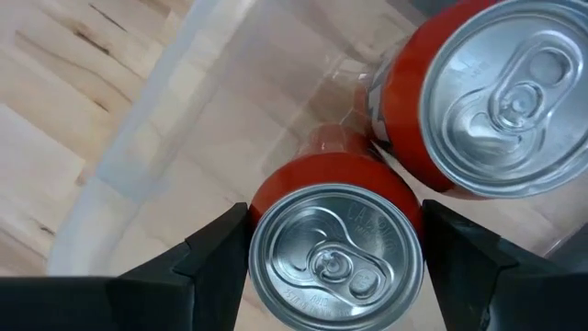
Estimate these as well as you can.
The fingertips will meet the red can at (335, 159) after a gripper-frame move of 0.1 cm to the right, 2.5 cm up and 0.7 cm back.
